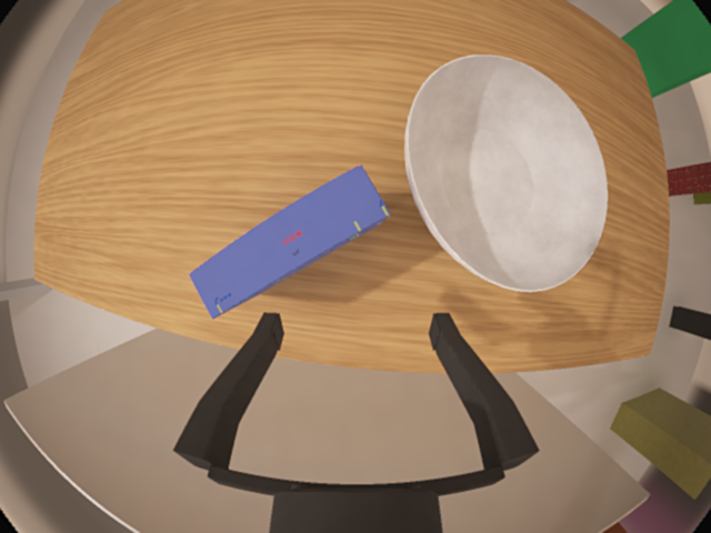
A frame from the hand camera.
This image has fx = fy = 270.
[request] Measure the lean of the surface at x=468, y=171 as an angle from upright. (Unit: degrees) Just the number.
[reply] 90
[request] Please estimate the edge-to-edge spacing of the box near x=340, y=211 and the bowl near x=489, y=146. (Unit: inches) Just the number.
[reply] 1.1
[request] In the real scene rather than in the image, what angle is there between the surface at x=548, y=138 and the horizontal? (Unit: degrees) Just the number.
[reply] 48
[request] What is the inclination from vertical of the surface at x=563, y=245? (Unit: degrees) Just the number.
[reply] 29
